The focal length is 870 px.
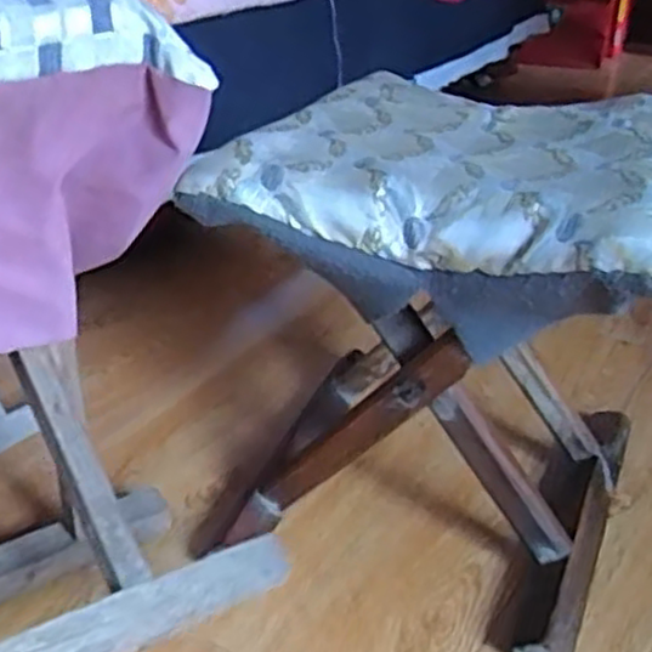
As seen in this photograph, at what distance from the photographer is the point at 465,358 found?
57.5cm

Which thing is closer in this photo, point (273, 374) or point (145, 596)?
point (145, 596)

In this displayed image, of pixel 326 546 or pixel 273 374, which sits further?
pixel 273 374

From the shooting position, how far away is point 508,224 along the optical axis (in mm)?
489

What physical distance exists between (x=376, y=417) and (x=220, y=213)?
0.619ft

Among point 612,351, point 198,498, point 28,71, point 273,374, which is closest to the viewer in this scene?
point 28,71

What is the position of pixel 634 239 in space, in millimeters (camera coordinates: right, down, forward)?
(157, -44, 444)

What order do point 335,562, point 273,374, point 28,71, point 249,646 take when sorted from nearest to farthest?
point 28,71
point 249,646
point 335,562
point 273,374

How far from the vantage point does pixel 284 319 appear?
1036 millimetres

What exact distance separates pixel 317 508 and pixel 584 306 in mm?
321

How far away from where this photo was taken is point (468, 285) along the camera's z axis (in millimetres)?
507

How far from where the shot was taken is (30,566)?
0.614m

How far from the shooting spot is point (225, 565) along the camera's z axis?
1.620 feet

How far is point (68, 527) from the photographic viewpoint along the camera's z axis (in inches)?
25.48

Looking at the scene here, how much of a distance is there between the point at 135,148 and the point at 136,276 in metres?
0.744

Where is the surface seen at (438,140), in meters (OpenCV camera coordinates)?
(0.079, -0.130, 0.614)

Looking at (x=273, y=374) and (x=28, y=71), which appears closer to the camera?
(x=28, y=71)

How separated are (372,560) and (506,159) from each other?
0.319 metres

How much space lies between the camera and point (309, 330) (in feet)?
3.297

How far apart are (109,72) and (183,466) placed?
39.7cm

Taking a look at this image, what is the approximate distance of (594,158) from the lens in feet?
1.854

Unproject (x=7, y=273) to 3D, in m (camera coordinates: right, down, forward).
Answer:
(-0.184, -0.030, 0.504)

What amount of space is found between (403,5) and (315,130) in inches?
39.56
